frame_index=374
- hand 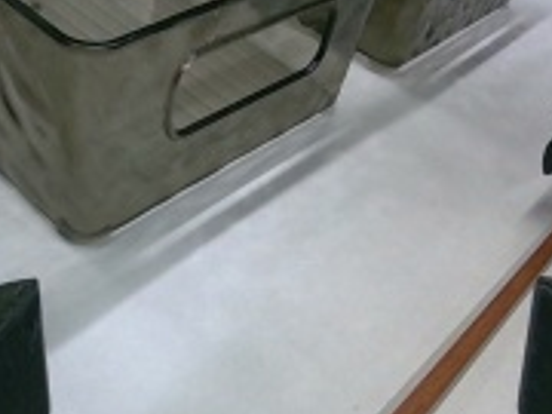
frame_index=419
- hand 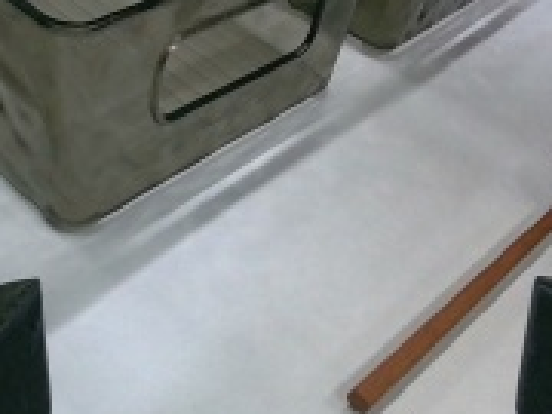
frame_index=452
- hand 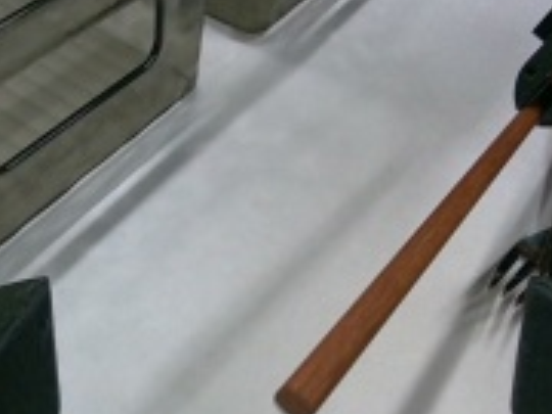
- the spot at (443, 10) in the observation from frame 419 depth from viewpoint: 14 in
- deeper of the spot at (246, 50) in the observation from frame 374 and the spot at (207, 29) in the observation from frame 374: The spot at (246, 50) in the observation from frame 374
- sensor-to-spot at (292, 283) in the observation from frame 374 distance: 9 in
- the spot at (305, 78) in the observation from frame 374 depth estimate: 11 in
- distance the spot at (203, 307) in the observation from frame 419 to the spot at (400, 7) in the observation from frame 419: 7 in
